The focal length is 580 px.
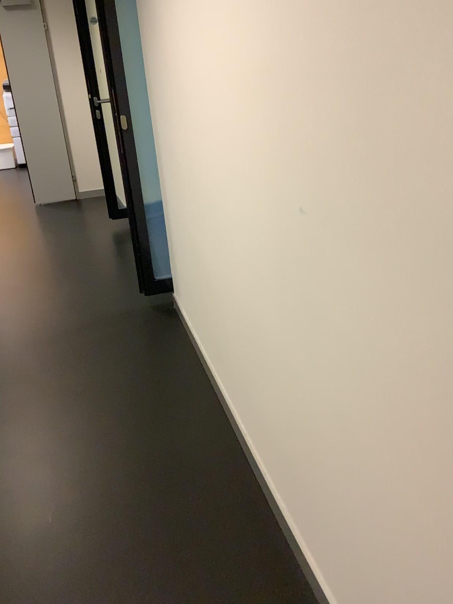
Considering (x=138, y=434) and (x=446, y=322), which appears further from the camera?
(x=138, y=434)

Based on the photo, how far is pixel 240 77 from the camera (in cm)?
146

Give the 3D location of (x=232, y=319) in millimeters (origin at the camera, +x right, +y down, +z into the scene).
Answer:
(19, 61, 2033)

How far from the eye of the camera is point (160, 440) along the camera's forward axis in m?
2.28

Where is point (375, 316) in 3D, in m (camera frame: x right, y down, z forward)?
(0.26, 0.03, 1.00)

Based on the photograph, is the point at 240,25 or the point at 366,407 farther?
the point at 240,25

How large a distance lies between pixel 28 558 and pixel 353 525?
3.47 ft

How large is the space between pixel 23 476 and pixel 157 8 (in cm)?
187

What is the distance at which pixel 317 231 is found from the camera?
1.18m

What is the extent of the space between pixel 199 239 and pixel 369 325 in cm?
139

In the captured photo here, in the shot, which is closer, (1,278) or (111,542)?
(111,542)

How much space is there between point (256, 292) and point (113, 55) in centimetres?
185

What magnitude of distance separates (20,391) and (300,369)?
172 centimetres

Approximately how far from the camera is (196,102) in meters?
1.98

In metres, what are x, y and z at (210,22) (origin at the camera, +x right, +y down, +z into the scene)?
(-0.05, -0.80, 1.65)

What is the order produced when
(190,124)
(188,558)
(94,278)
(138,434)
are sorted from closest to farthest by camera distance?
(188,558) → (190,124) → (138,434) → (94,278)

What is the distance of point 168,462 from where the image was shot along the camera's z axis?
7.08ft

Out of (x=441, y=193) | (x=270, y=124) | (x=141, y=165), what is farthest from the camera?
(x=141, y=165)

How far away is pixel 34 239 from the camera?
4.99 meters

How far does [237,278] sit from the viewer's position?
1873 mm

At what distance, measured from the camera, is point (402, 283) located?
2.93 ft

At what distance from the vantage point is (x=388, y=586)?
1159 mm

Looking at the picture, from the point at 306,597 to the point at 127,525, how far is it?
2.01ft
